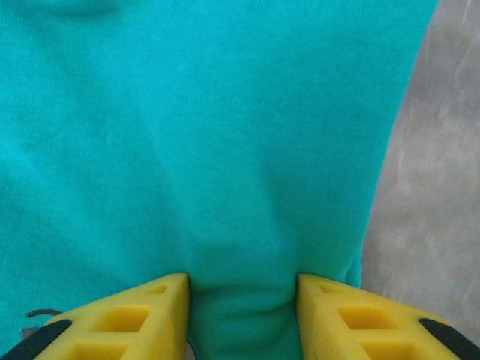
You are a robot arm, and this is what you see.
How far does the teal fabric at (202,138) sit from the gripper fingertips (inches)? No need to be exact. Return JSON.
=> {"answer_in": 2}
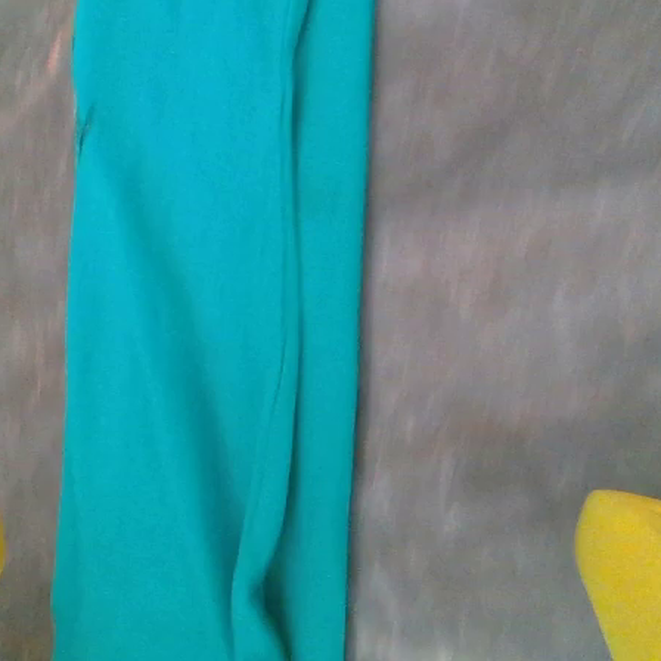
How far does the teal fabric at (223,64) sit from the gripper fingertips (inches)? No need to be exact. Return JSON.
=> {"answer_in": 8}
